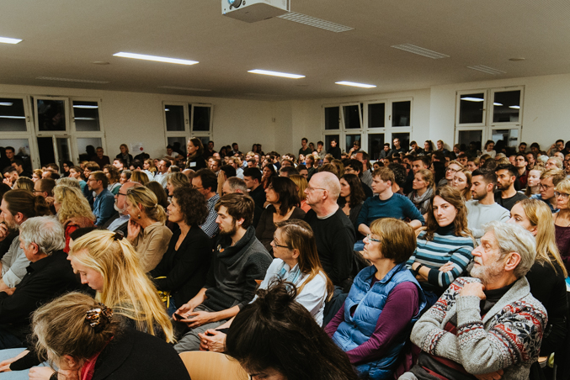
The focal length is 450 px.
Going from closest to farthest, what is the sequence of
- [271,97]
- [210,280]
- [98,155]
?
1. [210,280]
2. [98,155]
3. [271,97]

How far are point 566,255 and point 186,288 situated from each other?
2914 millimetres

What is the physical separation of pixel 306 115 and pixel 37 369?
56.0 ft

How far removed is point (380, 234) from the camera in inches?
88.3

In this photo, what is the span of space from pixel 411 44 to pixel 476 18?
173 centimetres

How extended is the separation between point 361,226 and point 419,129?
12.3 m

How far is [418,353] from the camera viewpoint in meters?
2.00

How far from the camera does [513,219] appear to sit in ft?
9.17

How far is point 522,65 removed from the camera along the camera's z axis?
32.7 feet

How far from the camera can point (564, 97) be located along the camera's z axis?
11.6 meters

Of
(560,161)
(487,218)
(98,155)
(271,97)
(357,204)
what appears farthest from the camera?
(271,97)

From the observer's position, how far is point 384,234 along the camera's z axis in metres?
2.24

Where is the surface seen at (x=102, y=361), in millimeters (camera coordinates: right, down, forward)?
(-605, 579, 1491)

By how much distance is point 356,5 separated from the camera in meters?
5.40

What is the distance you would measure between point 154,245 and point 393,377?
85.8 inches

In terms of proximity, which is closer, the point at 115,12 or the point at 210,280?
the point at 210,280

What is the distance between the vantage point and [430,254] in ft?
9.76

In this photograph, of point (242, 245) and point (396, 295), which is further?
point (242, 245)

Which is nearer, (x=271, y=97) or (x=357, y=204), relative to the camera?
(x=357, y=204)

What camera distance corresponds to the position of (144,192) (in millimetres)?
3622

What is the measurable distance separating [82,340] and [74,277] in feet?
3.98

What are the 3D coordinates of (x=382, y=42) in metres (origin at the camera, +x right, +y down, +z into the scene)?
(1.61, -2.35, 7.49)

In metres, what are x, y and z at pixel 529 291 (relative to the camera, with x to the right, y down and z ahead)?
(0.97, 0.40, 1.69)
